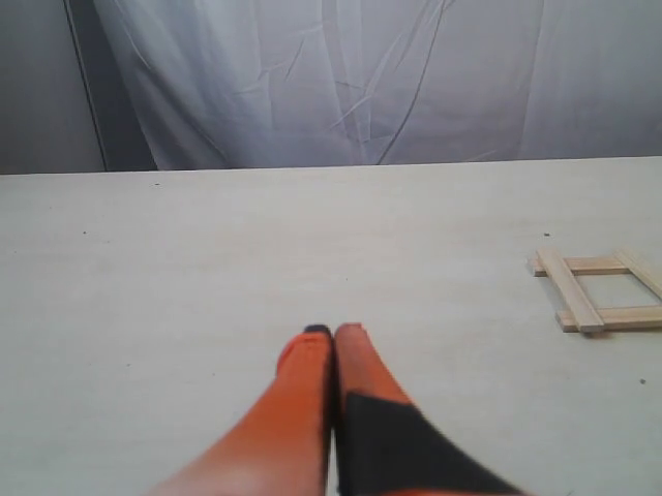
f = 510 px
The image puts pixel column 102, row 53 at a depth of 0.874 m.
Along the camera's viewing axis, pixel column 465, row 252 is 0.517 m out.
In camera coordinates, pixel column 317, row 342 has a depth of 0.104 m.
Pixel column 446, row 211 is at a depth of 0.594 m.
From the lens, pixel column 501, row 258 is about 0.508 m away.
